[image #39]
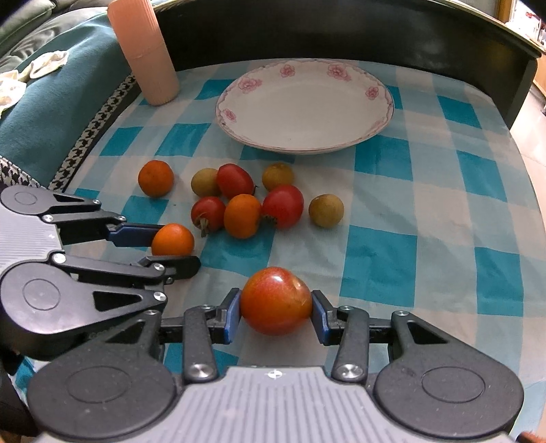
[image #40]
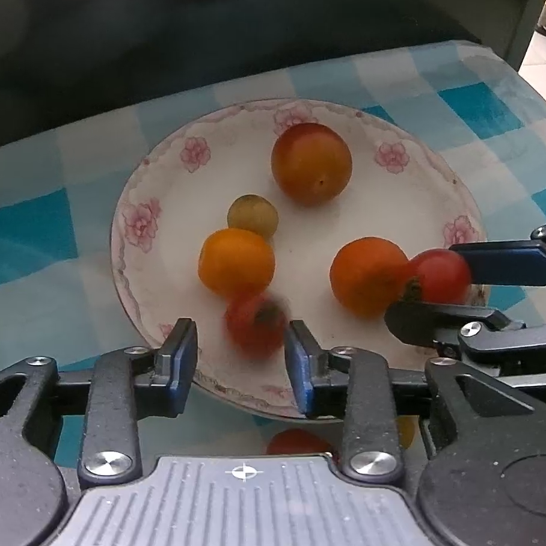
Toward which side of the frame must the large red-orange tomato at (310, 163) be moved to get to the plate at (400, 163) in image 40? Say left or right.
Right
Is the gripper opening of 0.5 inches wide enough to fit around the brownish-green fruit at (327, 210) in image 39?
No
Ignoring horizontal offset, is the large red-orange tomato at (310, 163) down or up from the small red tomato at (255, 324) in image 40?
Up
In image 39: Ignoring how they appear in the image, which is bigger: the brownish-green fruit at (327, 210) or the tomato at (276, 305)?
The tomato
